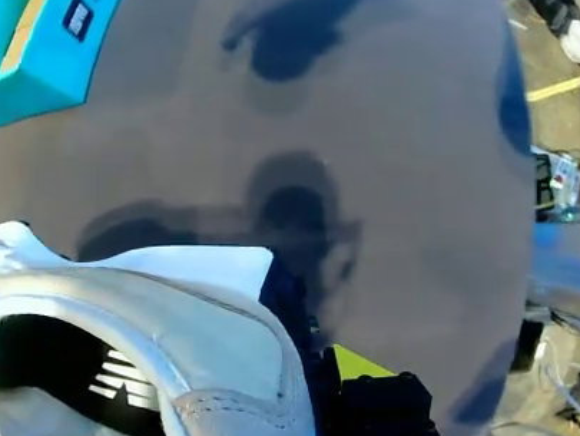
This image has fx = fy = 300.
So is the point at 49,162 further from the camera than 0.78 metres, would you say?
no
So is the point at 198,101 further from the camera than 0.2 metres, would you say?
yes
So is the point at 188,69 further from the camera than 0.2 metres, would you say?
yes
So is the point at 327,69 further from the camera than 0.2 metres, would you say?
yes
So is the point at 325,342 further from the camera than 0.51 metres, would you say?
no
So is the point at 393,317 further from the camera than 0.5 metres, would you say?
no
